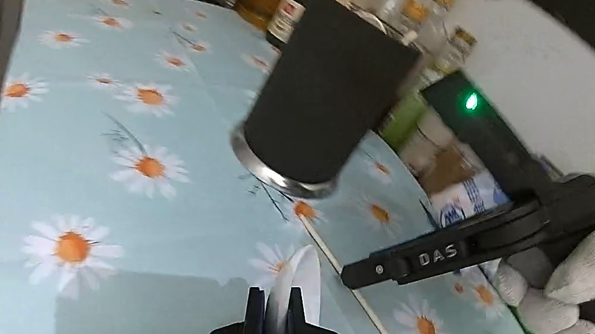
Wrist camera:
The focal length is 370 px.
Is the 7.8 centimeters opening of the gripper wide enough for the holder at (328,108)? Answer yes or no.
No.
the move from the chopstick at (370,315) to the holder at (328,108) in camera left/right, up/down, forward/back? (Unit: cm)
left by 3.2, up by 16.2, forward by 1.4
